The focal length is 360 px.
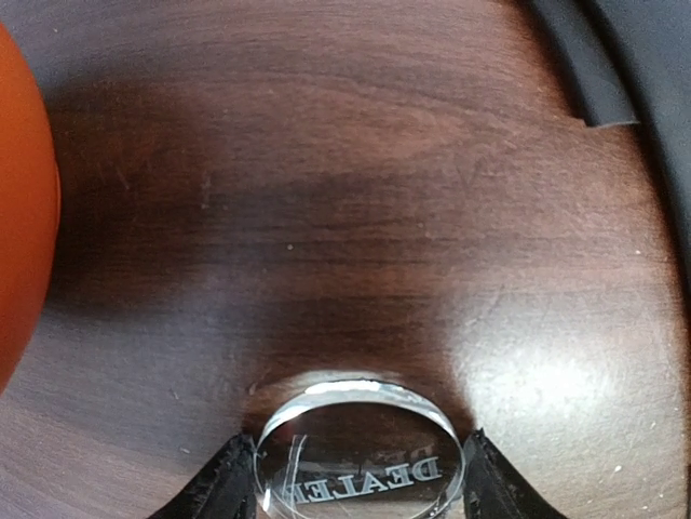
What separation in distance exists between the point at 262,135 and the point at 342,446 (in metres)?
0.078

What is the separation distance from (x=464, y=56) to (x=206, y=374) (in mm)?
103

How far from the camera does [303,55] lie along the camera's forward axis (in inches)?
2.89

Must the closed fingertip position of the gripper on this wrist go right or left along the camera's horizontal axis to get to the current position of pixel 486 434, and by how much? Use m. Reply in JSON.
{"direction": "right", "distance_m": 0.036}

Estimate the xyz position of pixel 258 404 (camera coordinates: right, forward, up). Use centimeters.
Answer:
(-2.6, 9.0, -3.6)

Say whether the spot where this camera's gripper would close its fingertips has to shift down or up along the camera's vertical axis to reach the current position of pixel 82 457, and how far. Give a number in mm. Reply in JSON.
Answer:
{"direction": "down", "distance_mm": 17}

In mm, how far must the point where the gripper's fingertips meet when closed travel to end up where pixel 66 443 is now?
110

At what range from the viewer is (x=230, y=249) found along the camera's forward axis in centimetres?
8.2

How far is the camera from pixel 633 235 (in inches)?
3.21

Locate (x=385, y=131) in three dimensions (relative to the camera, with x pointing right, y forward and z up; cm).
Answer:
(0.7, 7.7, 3.1)

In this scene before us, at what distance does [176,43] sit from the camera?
0.235ft

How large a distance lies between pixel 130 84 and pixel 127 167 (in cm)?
2.2

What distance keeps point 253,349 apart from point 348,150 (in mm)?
53

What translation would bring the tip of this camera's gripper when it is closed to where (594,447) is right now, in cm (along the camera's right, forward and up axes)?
(8.0, 0.2, -0.8)

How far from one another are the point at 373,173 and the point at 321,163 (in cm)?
1.2

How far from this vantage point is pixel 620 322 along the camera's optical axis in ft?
0.283

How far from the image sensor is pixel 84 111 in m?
0.074

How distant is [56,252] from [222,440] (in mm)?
74

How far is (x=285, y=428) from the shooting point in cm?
8.5

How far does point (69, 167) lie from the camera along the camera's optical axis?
0.077 metres

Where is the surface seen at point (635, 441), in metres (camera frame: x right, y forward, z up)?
(0.103, 0.096, -0.063)

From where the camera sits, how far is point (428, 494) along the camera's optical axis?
6.4cm
